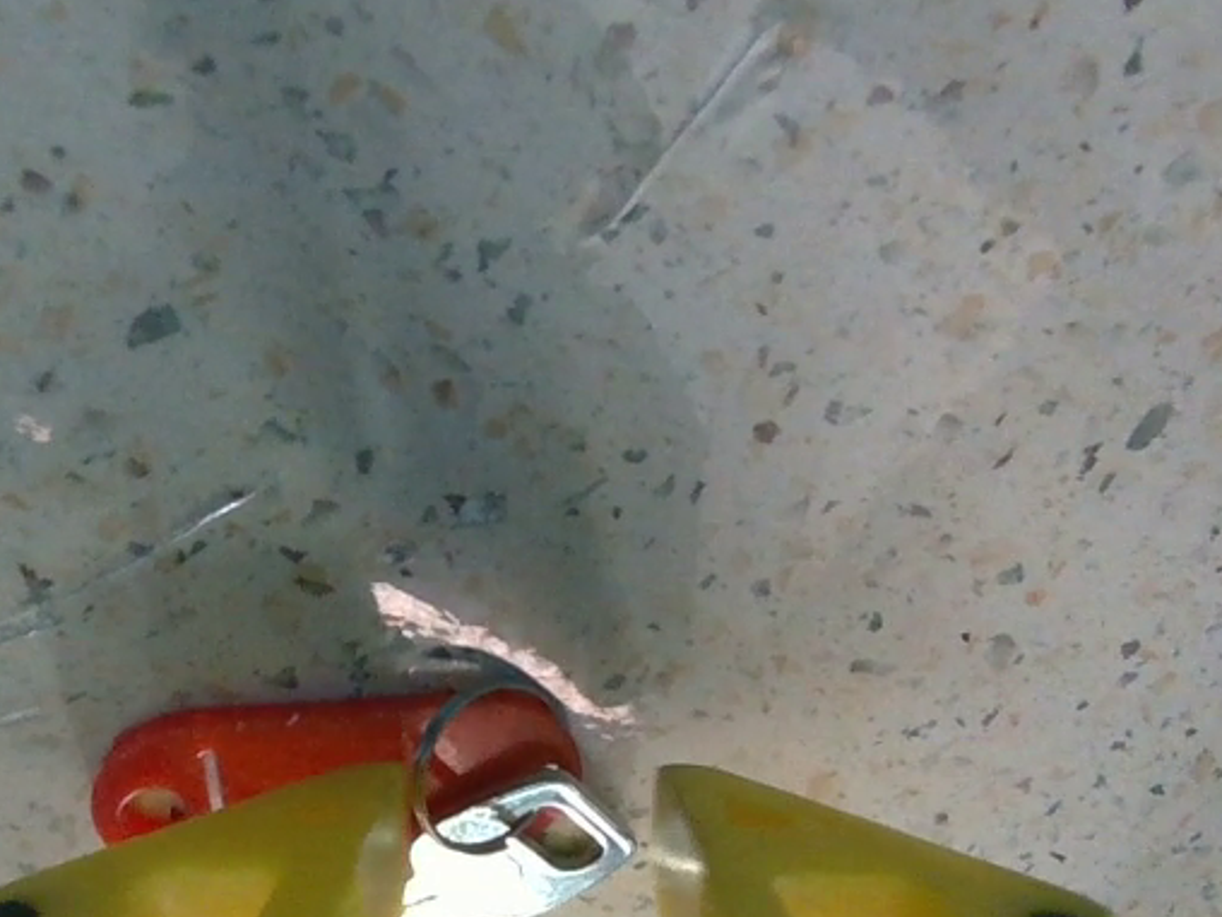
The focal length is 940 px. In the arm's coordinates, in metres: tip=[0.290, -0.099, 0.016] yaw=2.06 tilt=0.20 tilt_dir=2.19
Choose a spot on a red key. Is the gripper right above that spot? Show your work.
Red key: at (265, 761)
Going straight down, the gripper lands at: (524, 789)
Error right in the image ≈ -0.025 m
Error up in the image ≈ 0.006 m
Image right, in the arm's axes = (cos(yaw), sin(yaw)) = (cos(2.06), sin(2.06)) = (-0.470, 0.883)
Image up, in the arm's axes = (-sin(yaw), cos(yaw)) = (-0.883, -0.470)
Move = error right * image right + error up * image up = -0.025 * (-0.470, 0.883) + 0.006 * (-0.883, -0.470) = (0.006, -0.025) m
Goal = tip + move = (0.290, -0.099) + (0.006, -0.025) = (0.296, -0.124) m
Length of the move = sqrt(0.006^2 + (-0.025)^2) = 0.026 m
Lined up (within 0.02 m)? 0.026 >= 0.02, so no
